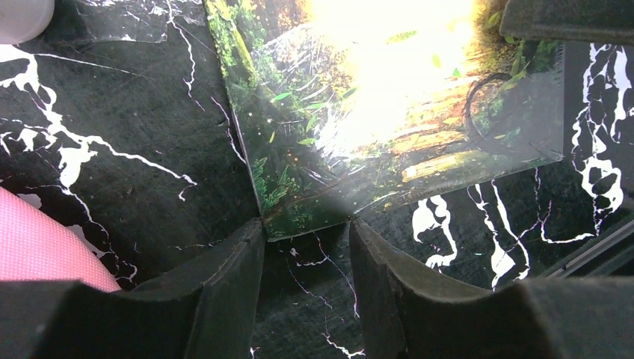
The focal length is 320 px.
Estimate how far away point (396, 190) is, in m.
0.150
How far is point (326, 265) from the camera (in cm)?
16.4
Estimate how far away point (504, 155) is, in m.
0.153
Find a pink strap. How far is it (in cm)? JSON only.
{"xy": [45, 253], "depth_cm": 10.7}
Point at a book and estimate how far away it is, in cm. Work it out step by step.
Pixel: (397, 106)
Edges: (234, 122), (547, 41)
Size in pixels = √((547 - 234)² + (122 - 41)²) = 323 px
Actual size ≈ 14.5 cm
Distance = focal length × actual size / size in pixels = 320 × 14.5 / 323 = 14.4 cm
